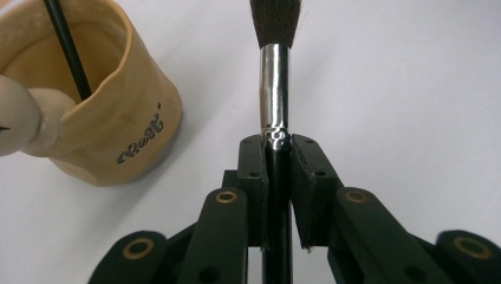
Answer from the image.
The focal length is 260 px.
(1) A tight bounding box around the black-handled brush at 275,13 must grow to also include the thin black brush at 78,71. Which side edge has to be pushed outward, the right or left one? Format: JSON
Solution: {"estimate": "left"}
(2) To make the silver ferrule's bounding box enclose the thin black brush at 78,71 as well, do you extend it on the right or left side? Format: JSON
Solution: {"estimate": "left"}
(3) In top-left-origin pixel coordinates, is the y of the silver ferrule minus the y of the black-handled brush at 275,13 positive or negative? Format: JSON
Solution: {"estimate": "positive"}
